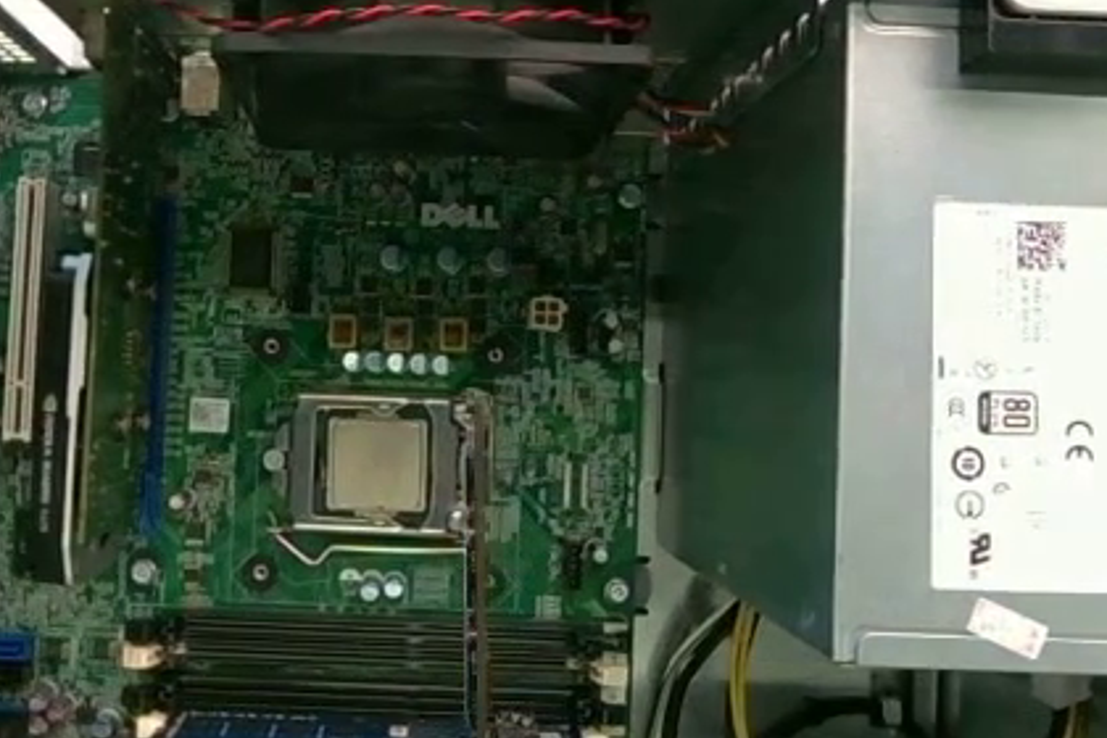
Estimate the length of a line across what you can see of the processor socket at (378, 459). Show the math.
True size ≈ 4.5 cm
Opposite edges: (378, 396), (378, 533)
Apparent size = 533 - 396 = 137 px
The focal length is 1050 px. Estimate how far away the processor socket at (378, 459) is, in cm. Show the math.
Distance = focal length * true size / apparent size = 1050 * 4.5 / 137 = 34.5 cm
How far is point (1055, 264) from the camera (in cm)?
21.0
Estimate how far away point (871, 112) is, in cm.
21.3
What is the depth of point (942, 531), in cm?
20.8
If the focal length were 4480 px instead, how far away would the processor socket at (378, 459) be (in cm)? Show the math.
Distance = focal length * true size / apparent size = 4480 * 4.5 / 137 = 147.2 cm
